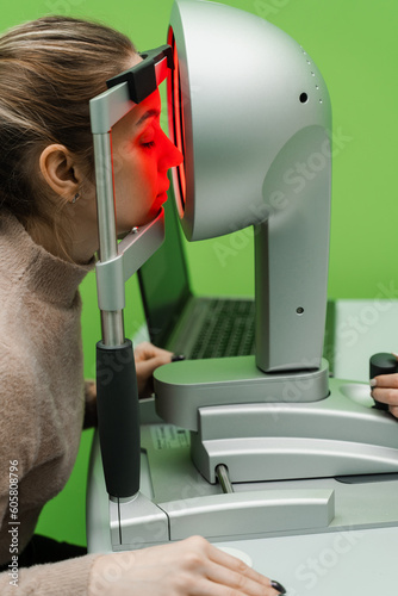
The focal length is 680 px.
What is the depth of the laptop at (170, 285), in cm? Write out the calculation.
Edges: (170, 189), (250, 354)
True span: about 36.2 cm
Span in pixels = sqrt((250 - 170)^2 + (354 - 189)^2) = 183 px
Depth = focal length * true span / span in pixels = 680 * 36.2 / 183 = 134.5 cm
